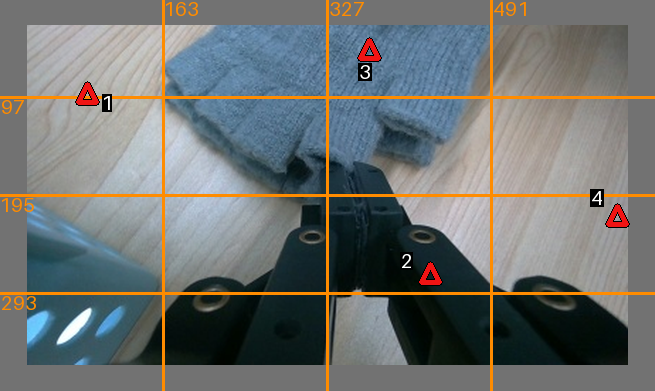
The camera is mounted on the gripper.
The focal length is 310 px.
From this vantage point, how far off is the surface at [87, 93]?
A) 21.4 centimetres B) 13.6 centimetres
B) 13.6 centimetres
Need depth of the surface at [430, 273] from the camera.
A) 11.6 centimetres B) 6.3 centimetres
B) 6.3 centimetres
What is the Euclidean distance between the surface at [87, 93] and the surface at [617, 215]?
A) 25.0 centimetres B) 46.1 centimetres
A) 25.0 centimetres
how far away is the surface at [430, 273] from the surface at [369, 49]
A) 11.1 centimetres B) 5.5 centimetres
A) 11.1 centimetres
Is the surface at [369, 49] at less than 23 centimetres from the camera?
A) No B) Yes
B) Yes
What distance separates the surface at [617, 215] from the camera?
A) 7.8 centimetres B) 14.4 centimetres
B) 14.4 centimetres
